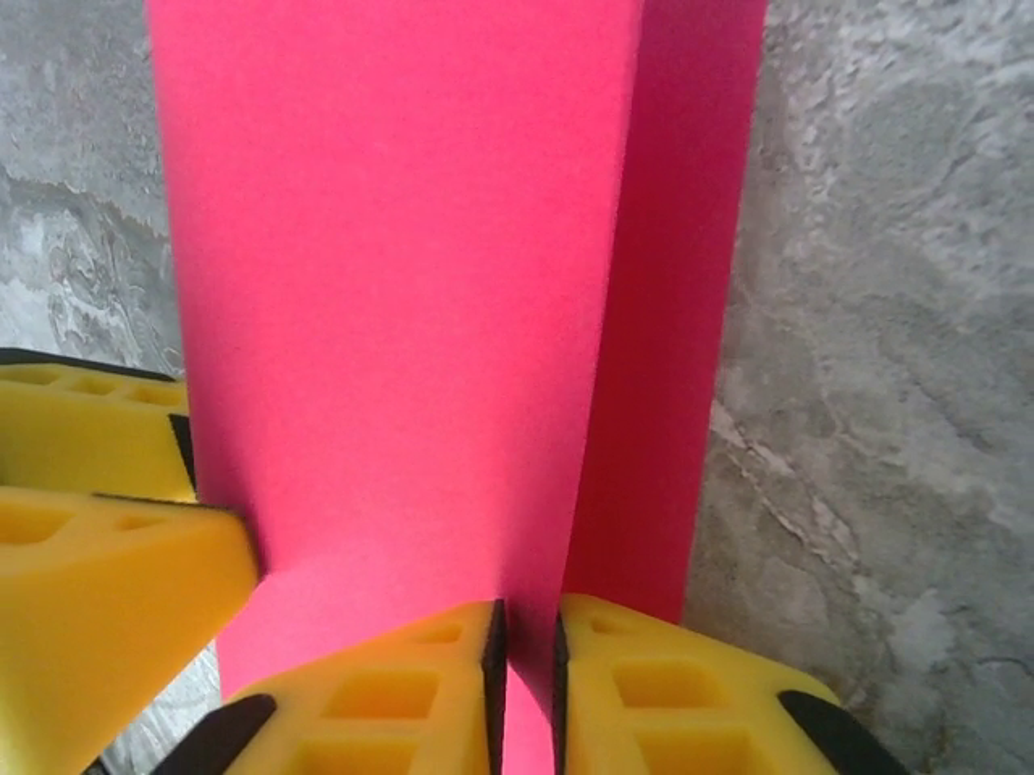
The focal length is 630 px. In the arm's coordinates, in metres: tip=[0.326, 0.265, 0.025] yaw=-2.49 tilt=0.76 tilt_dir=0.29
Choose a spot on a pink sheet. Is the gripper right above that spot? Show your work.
Pink sheet: at (393, 170)
Where the gripper would land: (526, 626)
Error right in the picture ≈ -0.012 m
Error up in the picture ≈ 0.065 m
Picture right, in the arm's axes = (cos(yaw), sin(yaw)) = (cos(-2.49), sin(-2.49)) = (-0.795, -0.606)
Picture up, in the arm's axes = (-sin(yaw), cos(yaw)) = (0.606, -0.795)
Move = error right * picture right + error up * picture up = -0.012 * (-0.795, -0.606) + 0.065 * (0.606, -0.795) = (0.049, -0.044) m
New position = tip + move = (0.326, 0.265) + (0.049, -0.044) = (0.375, 0.221) m
Length of the move = sqrt(0.049^2 + (-0.044)^2) = 0.066 m
Lined up (within 0.02 m)? 0.066 >= 0.02, so no
